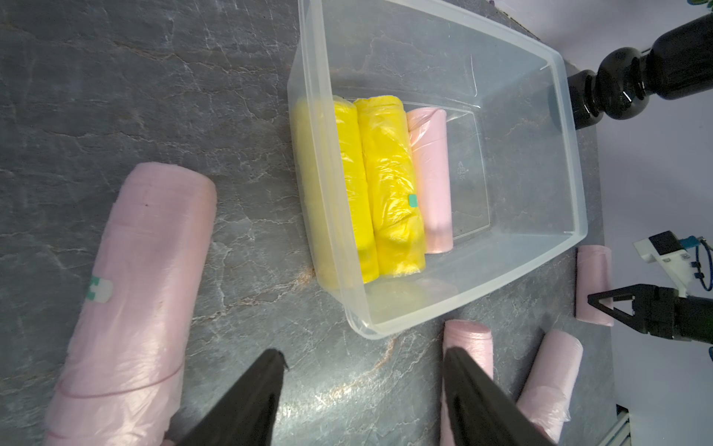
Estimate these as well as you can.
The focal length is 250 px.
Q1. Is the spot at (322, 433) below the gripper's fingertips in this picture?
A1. yes

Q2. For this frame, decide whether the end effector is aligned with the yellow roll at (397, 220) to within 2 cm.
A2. no

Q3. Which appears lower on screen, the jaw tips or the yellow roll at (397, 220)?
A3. the jaw tips

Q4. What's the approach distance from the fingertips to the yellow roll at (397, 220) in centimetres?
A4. 11.6 cm

